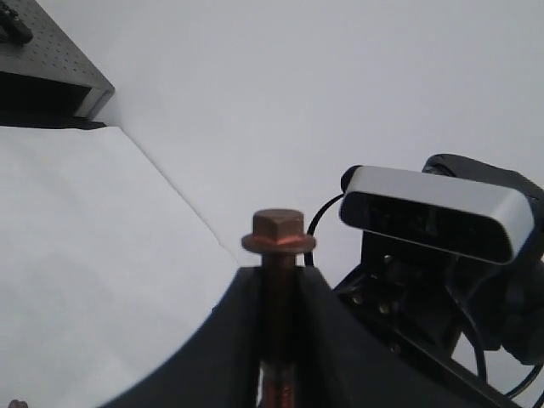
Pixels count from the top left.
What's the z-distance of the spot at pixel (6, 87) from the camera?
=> Somewhere near 60.8 cm.
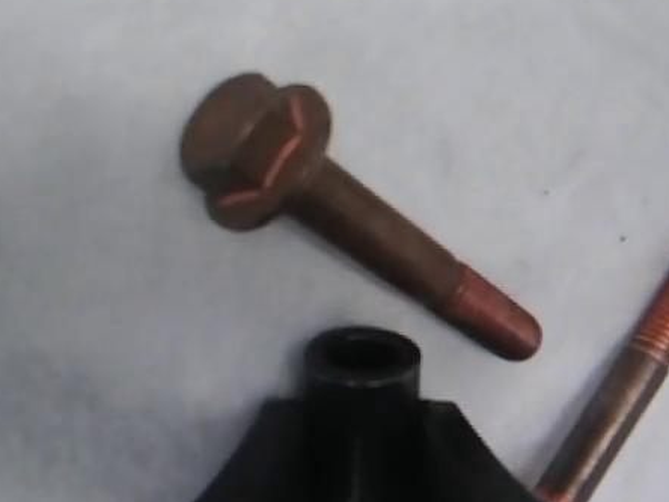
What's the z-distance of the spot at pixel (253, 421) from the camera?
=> Somewhere near 10.9 cm.
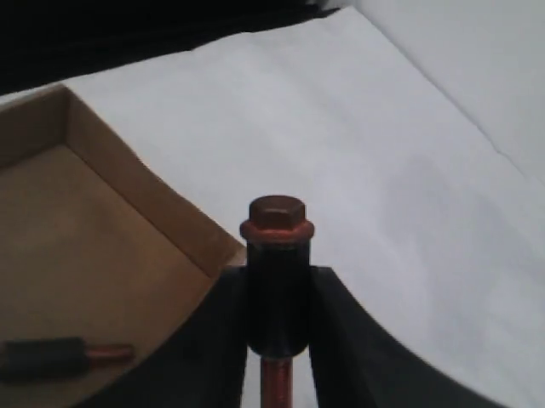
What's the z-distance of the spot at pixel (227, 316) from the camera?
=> Somewhere near 8.8 cm.
